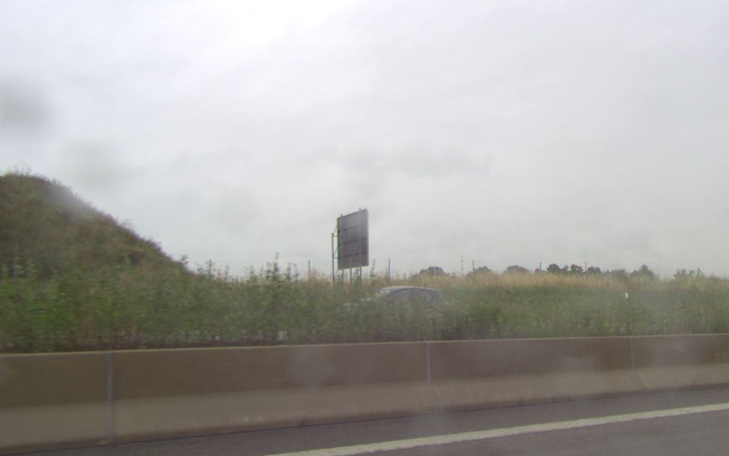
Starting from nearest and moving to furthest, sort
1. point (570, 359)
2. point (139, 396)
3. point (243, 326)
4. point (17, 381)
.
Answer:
point (17, 381)
point (139, 396)
point (243, 326)
point (570, 359)

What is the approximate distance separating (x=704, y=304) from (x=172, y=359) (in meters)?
9.44

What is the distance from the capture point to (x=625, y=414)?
292 inches

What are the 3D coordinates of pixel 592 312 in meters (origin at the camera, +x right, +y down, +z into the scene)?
(3.43, 1.20, 9.69)

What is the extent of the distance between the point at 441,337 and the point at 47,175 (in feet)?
107

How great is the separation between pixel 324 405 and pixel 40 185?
3260cm

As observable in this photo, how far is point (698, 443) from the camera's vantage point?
5.98 m

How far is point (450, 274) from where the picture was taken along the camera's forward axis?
35466 millimetres

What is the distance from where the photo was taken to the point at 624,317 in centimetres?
1071

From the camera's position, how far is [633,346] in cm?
943

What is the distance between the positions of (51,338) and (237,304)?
81.5 inches

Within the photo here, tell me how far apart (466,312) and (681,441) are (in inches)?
140

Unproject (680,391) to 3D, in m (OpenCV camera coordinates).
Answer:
(4.59, 2.26, 9.19)

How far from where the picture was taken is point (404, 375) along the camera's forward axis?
7.74 meters

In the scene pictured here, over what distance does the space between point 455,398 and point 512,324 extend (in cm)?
193

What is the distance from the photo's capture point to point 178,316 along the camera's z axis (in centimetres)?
766

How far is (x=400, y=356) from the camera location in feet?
25.6

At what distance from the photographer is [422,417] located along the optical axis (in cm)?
733

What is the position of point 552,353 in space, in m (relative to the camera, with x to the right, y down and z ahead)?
(2.57, 1.63, 8.80)

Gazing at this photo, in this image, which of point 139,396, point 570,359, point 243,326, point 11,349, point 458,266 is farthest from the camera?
point 458,266

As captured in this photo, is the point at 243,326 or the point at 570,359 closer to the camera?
the point at 243,326

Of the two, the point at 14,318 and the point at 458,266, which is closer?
the point at 14,318

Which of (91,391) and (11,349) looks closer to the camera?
(91,391)
